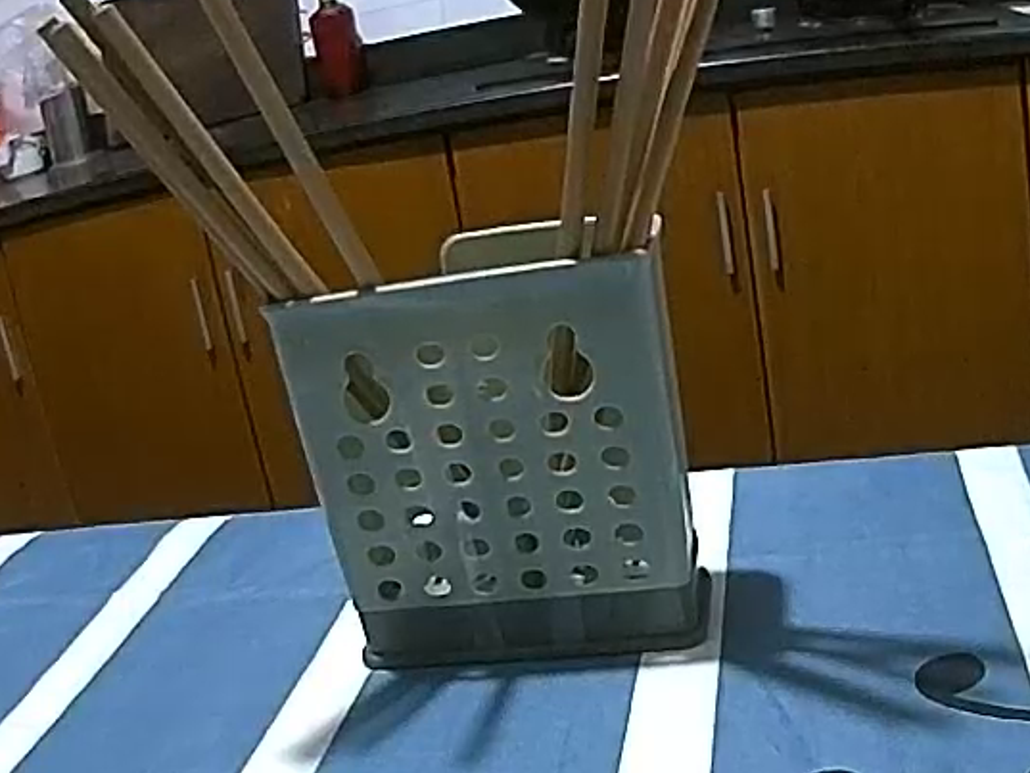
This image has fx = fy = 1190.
The spot occupied by the thin wooden stick at (578, 133) is where the perforated grey metal utensil holder at (503, 515) needs to end up; what move in the camera's left/right, up/down and forward/back directions gets it there?
A: 3cm to the right; 11cm down; 7cm back
B: 3cm to the right; 11cm up; 7cm back
C: 3cm to the left; 11cm up; 7cm back
D: 3cm to the left; 11cm down; 7cm back
B
Please say whether the perforated grey metal utensil holder at (503, 515) is too wide for gripper fingers that open to 6cm.
A: Yes
B: No
A
